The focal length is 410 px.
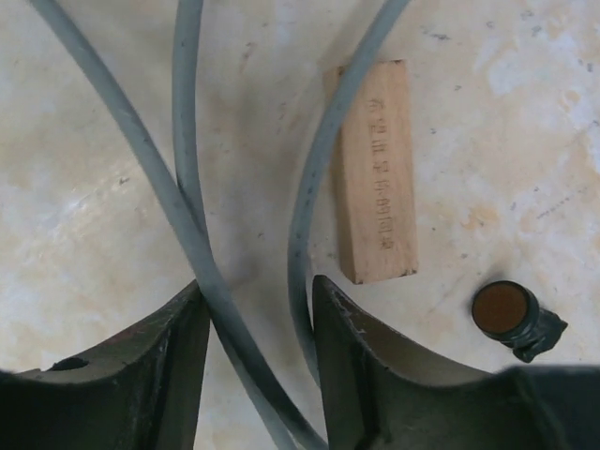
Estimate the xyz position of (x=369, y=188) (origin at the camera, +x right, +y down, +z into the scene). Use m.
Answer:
(0.024, -0.012, 0.142)

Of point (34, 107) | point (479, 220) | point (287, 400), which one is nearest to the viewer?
point (34, 107)

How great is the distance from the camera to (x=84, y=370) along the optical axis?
63mm

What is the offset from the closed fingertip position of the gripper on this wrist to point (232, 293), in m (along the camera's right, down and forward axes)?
(-0.012, 0.005, 0.004)

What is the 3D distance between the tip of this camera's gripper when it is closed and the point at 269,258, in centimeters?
1.1

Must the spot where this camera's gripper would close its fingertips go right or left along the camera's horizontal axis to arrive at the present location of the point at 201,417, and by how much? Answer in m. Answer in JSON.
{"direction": "left", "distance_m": 0.025}

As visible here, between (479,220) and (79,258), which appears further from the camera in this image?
(479,220)

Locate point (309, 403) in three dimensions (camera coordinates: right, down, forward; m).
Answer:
(0.004, 0.074, 0.168)

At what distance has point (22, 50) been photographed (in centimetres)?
12.2

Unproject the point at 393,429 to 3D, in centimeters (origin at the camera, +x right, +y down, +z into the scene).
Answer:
(1.4, 3.1, 6.3)

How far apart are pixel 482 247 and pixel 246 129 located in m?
0.11

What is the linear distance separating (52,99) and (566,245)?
209mm

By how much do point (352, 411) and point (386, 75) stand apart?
10.5 centimetres

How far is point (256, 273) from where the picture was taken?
0.15 meters

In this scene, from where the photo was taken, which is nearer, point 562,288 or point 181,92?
point 181,92

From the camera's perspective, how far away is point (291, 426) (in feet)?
0.49

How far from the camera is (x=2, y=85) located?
4.84 inches

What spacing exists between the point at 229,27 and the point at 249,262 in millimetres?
83

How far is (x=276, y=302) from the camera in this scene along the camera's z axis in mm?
157

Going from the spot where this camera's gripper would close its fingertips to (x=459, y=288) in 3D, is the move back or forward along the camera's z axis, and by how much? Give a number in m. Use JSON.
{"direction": "forward", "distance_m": 0.025}

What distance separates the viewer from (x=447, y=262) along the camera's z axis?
0.17 meters

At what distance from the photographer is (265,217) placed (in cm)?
15.0

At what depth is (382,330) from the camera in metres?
0.10

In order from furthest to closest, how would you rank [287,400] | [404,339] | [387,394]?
[287,400] → [404,339] → [387,394]

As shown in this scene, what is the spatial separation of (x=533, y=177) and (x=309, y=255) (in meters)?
0.10

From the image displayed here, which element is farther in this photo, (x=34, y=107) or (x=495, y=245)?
(x=495, y=245)

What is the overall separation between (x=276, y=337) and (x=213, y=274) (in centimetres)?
4.1
